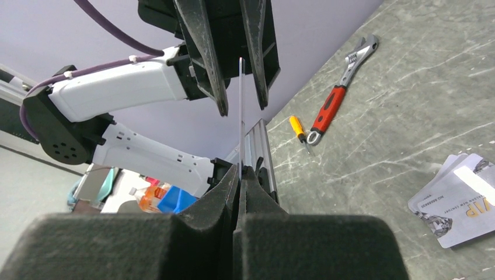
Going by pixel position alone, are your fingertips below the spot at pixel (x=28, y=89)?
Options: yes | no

yes

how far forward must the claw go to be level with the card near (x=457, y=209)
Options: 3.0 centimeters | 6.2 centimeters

3.0 centimeters

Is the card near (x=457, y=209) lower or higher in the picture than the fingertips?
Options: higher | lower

lower

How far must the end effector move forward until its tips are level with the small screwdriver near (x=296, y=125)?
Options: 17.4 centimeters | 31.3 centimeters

31.3 centimeters

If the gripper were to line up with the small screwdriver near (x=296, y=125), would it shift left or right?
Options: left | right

right

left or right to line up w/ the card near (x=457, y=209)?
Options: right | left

right

